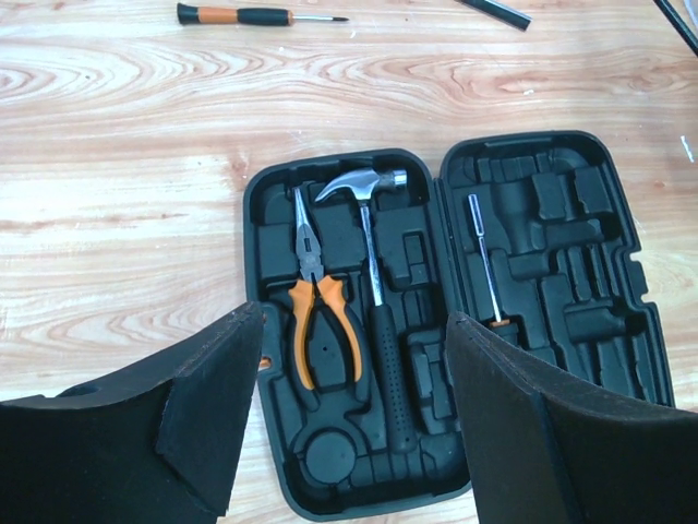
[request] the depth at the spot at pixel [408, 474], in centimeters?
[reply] 31.2 cm
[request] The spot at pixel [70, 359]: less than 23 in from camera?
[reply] yes
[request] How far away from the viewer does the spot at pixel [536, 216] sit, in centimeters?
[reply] 34.1 cm
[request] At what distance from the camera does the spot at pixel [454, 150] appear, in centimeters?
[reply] 32.7 cm
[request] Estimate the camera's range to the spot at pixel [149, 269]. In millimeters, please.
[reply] 327 mm
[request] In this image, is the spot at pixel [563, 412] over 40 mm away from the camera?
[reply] yes
